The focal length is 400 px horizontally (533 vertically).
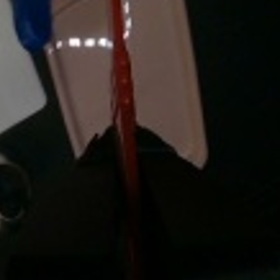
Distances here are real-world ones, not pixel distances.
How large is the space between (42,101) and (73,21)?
0.07 m

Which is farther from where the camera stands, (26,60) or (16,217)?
(16,217)

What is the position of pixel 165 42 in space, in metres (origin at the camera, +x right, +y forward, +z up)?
(0.027, 0.439, 0.080)

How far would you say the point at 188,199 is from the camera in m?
0.09

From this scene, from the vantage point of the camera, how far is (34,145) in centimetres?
43.9

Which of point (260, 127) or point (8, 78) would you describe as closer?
point (8, 78)

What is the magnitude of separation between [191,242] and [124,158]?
0.107 ft

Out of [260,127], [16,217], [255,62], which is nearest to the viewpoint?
[16,217]

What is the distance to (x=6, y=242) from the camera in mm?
473

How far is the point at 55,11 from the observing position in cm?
38.9

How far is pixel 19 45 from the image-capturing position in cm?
39.4

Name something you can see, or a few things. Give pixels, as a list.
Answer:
- pink tray [137, 83]
- red knife [121, 155]

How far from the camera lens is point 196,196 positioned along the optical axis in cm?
9.3

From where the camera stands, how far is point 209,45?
0.46m

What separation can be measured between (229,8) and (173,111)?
4.21 inches

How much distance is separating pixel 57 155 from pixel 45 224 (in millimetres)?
376

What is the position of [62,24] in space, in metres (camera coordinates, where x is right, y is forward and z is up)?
(-0.078, 0.398, 0.088)

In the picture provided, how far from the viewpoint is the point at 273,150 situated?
21.59 inches
